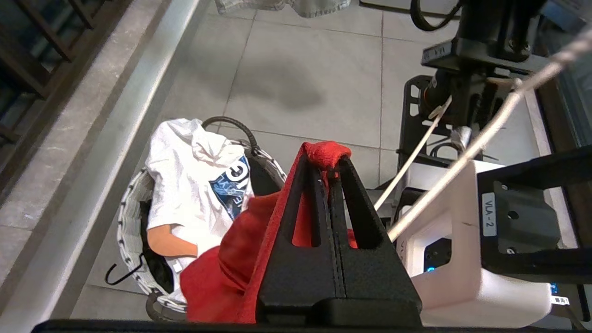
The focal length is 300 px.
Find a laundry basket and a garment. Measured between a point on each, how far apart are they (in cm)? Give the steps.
Laundry basket: pixel (138, 193), depth ≈ 66.3 cm
Garment: pixel (196, 163), depth ≈ 66.8 cm
Gap across the image ≈ 14.3 cm
Depth gap = 66.8 − 66.3 = 0.5 cm
Straight-line distance = √(gap across the image² + depth gap²) = √(14.3² + 0.5²) = 14.3 cm
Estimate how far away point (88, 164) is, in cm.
81.5
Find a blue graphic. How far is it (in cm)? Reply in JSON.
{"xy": [229, 185], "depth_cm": 65.6}
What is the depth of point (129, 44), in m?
0.915
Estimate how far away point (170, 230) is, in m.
0.622
